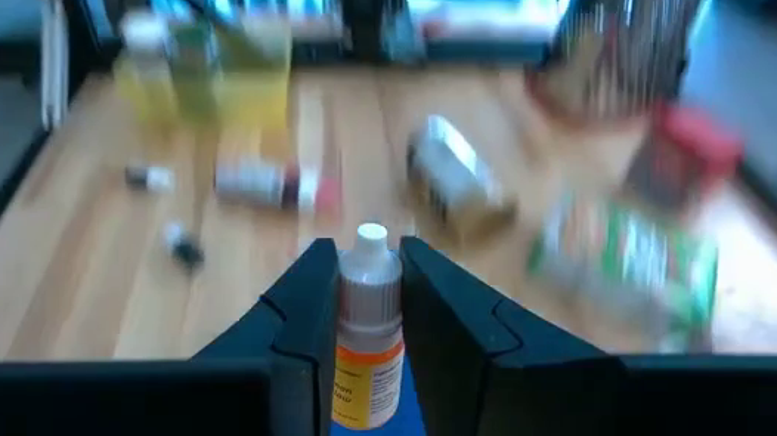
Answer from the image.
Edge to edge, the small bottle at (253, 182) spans 3.5 cm.
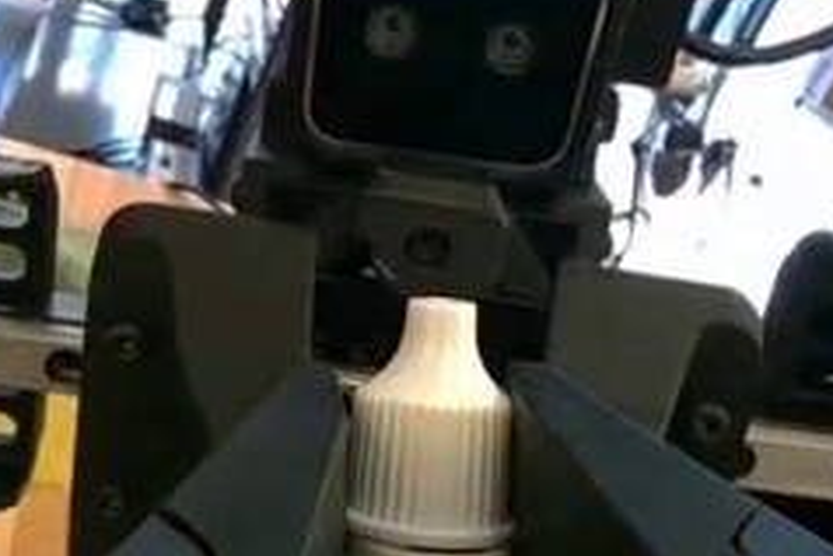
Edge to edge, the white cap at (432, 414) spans 1.3 cm.
